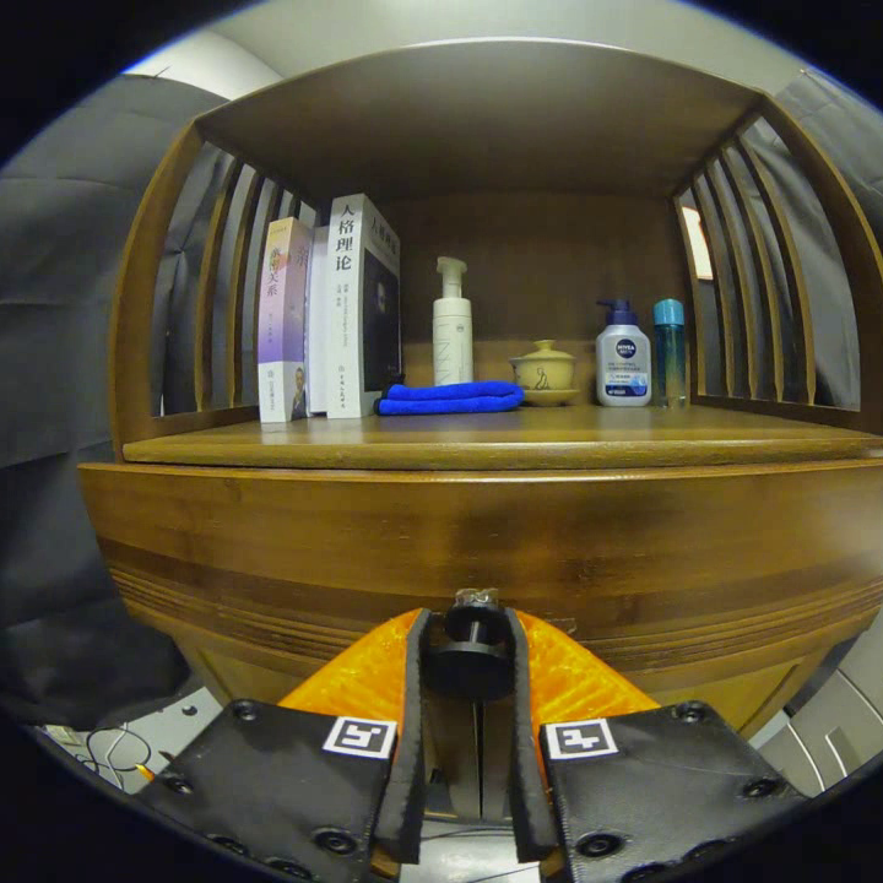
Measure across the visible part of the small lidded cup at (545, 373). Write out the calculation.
True size ≈ 7.0 cm
Edges: (514, 379), (574, 369)
Size in pixels = √((574 - 514)² + (379 - 369)²) = 61 px
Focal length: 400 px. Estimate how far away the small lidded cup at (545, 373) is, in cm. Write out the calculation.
Depth = focal length × true size / size in pixels = 400 × 7.0 / 61 = 45.9 cm
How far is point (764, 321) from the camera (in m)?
0.302
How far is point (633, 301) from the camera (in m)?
0.484
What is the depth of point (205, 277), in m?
0.287
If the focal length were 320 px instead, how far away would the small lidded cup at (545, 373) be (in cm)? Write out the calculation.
Depth = focal length × true size / size in pixels = 320 × 7.0 / 61 = 36.7 cm
